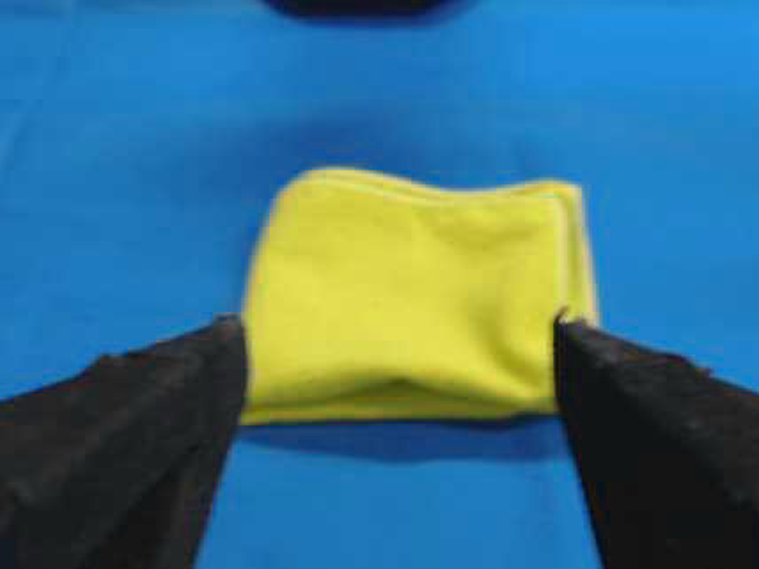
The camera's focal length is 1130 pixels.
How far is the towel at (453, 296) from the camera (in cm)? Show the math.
Physical size ≈ 14.5 cm
Endpoints: (245, 296), (594, 296)
Size in the image = 594 - 245 = 349 px
Depth = focal length * physical size / size in the image = 1130 * 14.5 / 349 = 46.9 cm
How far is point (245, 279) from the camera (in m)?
0.49
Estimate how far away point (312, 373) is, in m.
0.43
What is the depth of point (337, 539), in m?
0.38
